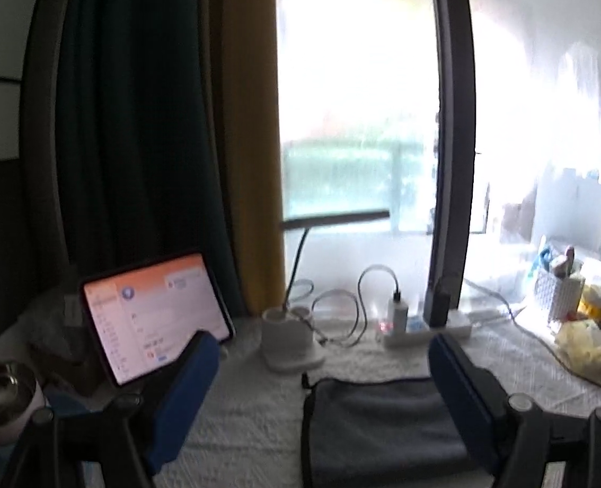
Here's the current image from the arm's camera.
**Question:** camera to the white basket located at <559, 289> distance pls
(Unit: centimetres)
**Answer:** Estimated at 51.7 cm.

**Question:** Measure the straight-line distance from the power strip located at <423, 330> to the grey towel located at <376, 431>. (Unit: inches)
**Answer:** The distance is about 10.3 in.

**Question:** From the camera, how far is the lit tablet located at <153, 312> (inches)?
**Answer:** The depth is 19.1 in.

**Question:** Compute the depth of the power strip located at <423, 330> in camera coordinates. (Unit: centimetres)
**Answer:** About 57.1 cm.

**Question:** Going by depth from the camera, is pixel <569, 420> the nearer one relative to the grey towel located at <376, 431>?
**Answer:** Yes.

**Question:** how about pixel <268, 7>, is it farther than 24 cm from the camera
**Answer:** Yes.

